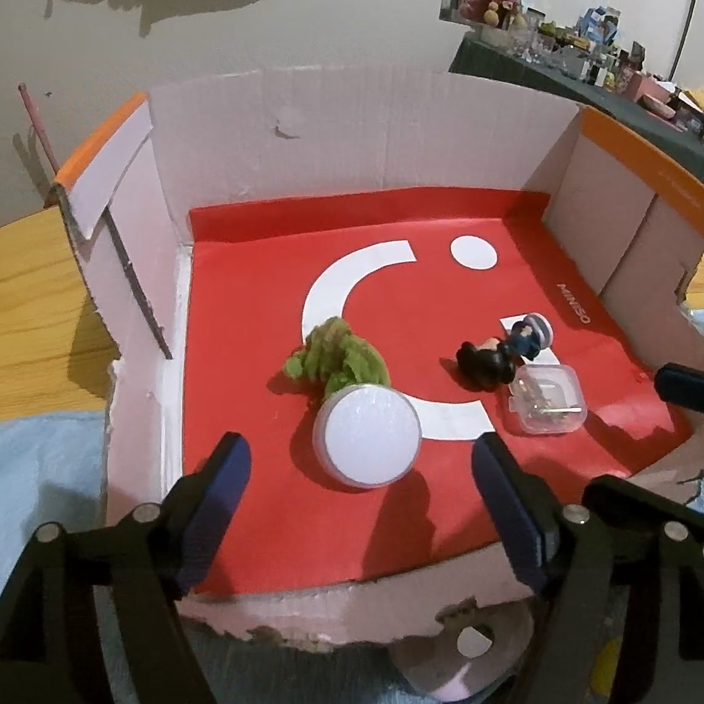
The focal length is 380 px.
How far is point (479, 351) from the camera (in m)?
0.167
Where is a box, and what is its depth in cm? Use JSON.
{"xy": [213, 160], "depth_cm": 18.4}
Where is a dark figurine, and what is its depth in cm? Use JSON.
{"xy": [488, 364], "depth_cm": 16.5}
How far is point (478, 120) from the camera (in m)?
0.200
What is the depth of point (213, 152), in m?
0.180
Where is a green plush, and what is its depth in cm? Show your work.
Location: (337, 358)
Edges: (324, 390), (365, 340)
Apparent size = sqrt((365 - 324)^2 + (390 - 340)^2) = 65 px
Actual size ≈ 2.6 cm
Distance = focal length * actual size / apparent size = 380 * 2.6 / 65 = 15.2 cm
